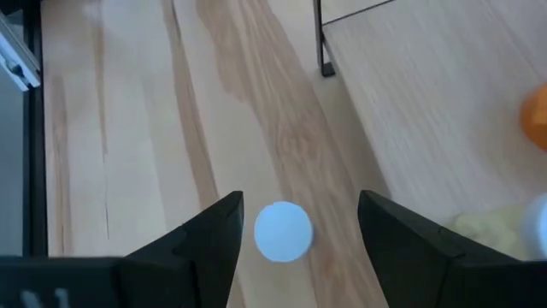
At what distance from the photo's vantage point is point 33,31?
0.929 ft

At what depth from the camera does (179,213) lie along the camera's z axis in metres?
0.199

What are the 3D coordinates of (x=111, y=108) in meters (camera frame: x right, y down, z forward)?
(-0.143, -0.041, 0.238)

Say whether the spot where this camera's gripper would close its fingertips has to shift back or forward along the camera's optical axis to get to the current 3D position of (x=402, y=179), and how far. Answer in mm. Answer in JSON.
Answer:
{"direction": "forward", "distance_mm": 26}

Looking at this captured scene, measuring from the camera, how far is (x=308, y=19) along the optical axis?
22.5cm

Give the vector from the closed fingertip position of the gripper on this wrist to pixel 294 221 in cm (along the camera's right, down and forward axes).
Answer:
(-0.3, 1.0, 1.4)

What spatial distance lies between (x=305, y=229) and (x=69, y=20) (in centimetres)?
32.2

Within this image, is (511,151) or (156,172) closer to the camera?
(511,151)

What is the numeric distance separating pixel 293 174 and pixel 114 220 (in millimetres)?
140

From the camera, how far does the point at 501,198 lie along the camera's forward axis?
0.124m

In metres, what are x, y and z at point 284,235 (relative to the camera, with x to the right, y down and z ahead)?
(0.003, 0.035, 0.122)

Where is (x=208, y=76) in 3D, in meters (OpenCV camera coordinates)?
(-0.056, -0.065, 0.228)

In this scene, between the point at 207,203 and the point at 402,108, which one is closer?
the point at 402,108

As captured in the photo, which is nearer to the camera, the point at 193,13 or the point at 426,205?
the point at 426,205

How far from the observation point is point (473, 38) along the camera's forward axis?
14.7 cm

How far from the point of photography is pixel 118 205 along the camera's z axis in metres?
0.210

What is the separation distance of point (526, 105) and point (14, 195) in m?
0.357

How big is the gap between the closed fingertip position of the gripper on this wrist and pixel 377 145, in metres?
0.057

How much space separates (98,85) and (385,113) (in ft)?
0.800

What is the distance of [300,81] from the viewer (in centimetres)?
21.0

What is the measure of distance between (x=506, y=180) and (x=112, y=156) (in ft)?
0.847

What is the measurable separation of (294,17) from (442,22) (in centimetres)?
11.5

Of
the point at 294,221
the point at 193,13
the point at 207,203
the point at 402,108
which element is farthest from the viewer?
the point at 193,13

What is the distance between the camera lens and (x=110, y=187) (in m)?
0.216

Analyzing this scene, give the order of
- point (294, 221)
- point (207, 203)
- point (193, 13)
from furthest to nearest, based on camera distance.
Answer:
point (193, 13) → point (207, 203) → point (294, 221)

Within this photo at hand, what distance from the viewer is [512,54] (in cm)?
14.1

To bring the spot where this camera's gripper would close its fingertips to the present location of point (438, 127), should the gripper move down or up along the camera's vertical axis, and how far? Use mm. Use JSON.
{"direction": "up", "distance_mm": 33}
